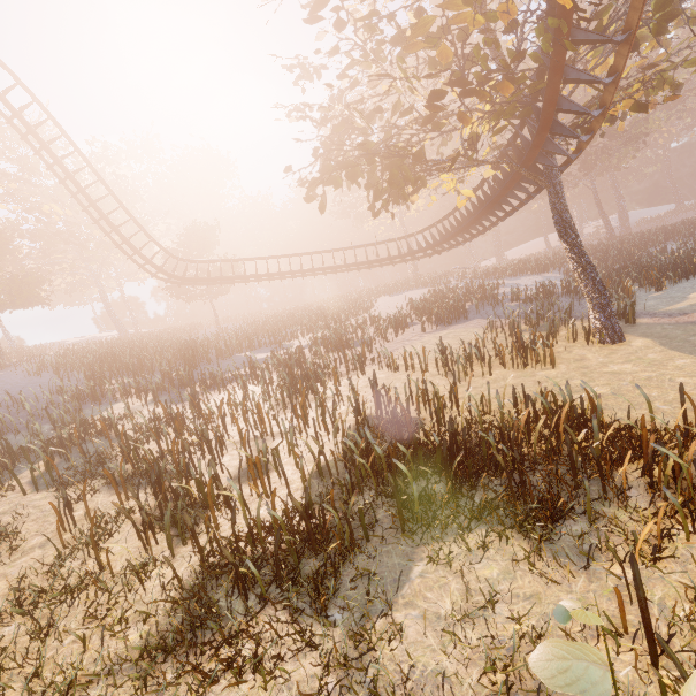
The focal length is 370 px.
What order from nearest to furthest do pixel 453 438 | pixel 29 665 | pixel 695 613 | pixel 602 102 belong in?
pixel 695 613, pixel 29 665, pixel 453 438, pixel 602 102

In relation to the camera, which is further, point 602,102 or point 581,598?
point 602,102

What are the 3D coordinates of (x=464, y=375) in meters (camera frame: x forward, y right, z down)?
(12.05, 3.83, 0.91)

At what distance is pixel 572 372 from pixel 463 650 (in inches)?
356

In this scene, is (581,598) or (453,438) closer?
(581,598)

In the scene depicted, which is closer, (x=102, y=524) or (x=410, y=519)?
(x=410, y=519)

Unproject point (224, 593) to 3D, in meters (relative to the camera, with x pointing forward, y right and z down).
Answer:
(5.70, -1.88, 3.75)

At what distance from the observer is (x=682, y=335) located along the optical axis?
1200cm

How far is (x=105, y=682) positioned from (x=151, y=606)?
2.88ft

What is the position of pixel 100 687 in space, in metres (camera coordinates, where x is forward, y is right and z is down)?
(4.64, -3.06, 4.21)

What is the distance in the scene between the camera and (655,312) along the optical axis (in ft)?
50.1

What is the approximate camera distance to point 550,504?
5.77 metres

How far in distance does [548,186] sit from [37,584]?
55.4 feet

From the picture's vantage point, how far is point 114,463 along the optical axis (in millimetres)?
10572

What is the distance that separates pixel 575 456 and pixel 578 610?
5633 mm

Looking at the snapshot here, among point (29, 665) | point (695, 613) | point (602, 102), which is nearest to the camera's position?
point (695, 613)

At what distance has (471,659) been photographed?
424 cm

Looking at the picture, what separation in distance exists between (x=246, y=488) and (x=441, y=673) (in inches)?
217

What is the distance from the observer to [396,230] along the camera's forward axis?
7411 cm

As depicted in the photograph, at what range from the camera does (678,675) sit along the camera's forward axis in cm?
364

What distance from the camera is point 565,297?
2116 cm

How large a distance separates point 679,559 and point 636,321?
1273 centimetres

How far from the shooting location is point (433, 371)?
13742 mm
